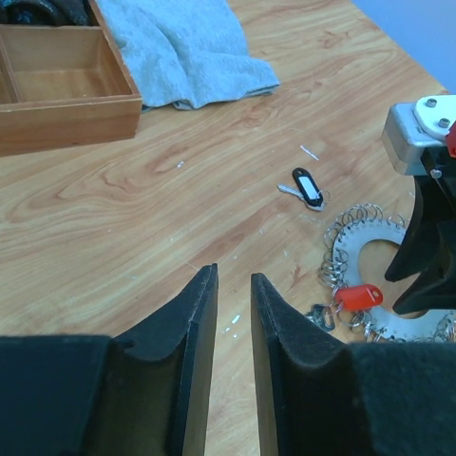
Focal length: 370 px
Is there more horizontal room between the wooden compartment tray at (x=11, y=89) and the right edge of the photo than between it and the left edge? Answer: yes
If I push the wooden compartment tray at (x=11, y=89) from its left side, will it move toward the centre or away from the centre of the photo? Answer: toward the centre
